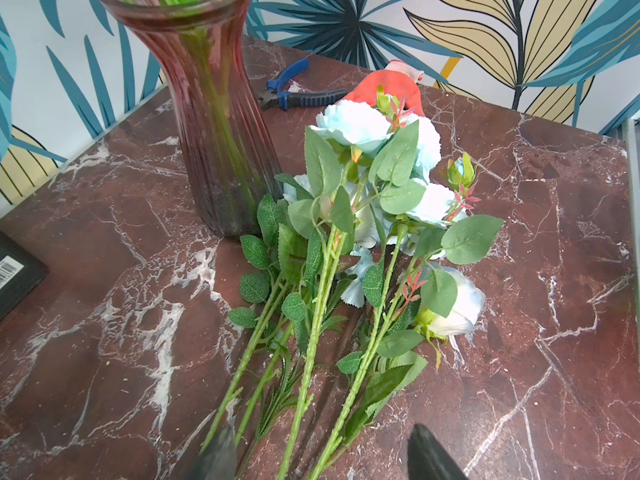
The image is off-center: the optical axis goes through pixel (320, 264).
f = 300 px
Locate the vase relative to the gripper fingertips. Express the answer as x, y, z in inches on the camera axes x right, y down, z forward.
=> (-3.1, -7.2, 3.4)
